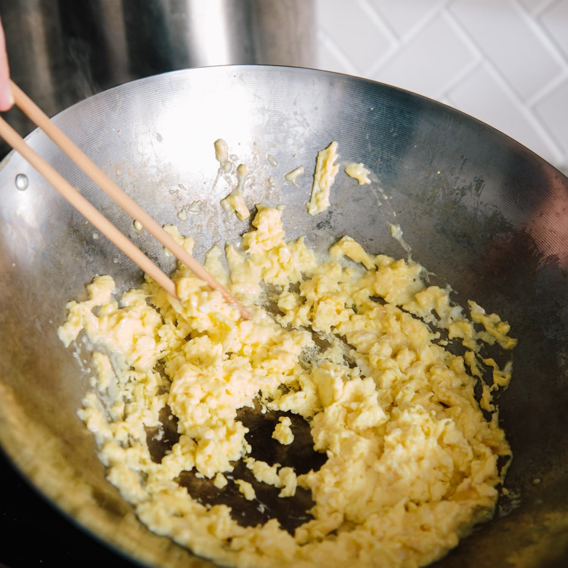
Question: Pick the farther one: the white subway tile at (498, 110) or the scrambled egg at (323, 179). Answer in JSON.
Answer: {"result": "white subway tile"}

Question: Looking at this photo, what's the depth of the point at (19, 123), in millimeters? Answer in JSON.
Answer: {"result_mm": 687}

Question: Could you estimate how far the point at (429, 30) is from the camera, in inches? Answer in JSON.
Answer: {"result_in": 27.3}

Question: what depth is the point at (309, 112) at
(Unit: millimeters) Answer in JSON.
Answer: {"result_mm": 600}

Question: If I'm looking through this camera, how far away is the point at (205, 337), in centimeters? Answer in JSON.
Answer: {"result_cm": 56.9}

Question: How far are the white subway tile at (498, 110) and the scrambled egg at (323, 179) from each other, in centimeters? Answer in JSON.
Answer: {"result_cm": 19.5}

